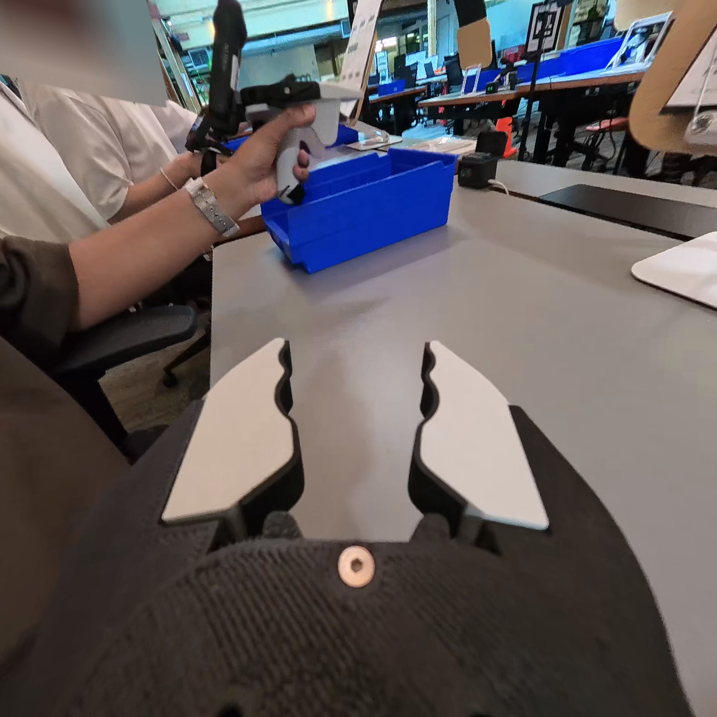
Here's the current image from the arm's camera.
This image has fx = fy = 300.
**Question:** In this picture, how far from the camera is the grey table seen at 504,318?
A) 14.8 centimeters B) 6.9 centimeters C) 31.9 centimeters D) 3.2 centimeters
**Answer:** C) 31.9 centimeters

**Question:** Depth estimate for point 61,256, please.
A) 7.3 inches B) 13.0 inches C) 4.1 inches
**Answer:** B) 13.0 inches

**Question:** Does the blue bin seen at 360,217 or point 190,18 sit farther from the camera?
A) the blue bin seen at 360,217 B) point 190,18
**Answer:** B) point 190,18

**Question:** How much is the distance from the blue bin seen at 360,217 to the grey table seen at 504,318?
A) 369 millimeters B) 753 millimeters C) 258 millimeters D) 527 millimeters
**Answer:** C) 258 millimeters

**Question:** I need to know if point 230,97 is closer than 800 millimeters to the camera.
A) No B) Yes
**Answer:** B) Yes

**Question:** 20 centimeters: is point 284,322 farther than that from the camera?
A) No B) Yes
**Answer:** B) Yes

